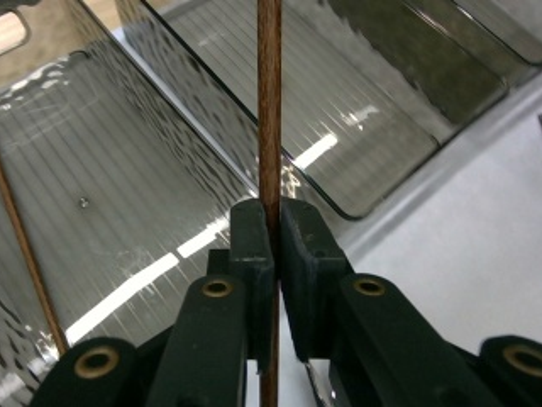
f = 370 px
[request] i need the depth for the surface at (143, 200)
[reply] 26.4 cm
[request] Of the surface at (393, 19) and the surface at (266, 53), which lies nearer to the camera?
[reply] the surface at (266, 53)
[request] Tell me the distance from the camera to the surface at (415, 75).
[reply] 30.1 cm
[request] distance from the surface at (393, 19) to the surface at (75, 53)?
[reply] 26.2 cm
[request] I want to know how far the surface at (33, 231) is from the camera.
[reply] 24.5 cm
